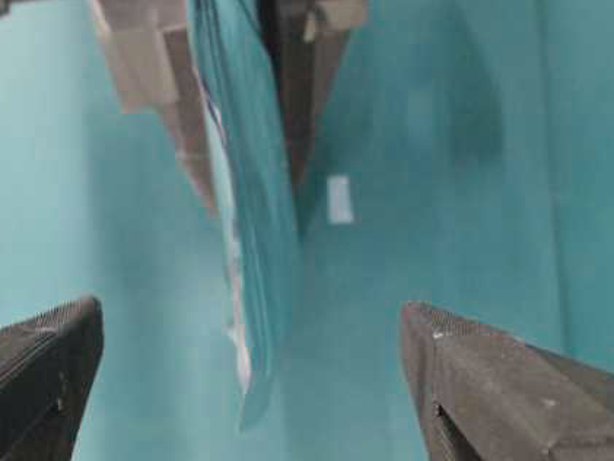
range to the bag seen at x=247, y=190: 22.4 cm.
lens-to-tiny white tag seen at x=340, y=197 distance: 37.2 cm.
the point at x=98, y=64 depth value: 36.6 cm.
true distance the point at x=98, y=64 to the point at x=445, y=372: 26.8 cm.
